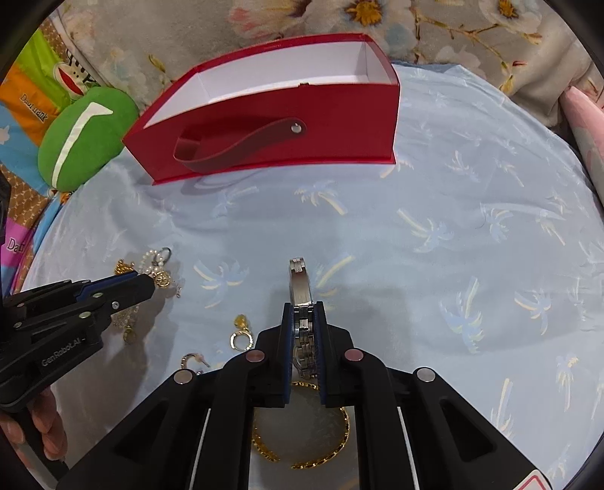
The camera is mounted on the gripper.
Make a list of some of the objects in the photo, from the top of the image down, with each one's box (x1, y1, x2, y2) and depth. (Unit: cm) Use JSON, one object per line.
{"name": "red box", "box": [124, 34, 400, 183], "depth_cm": 16.7}
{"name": "gold hoop earring", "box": [230, 314, 254, 352], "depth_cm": 15.0}

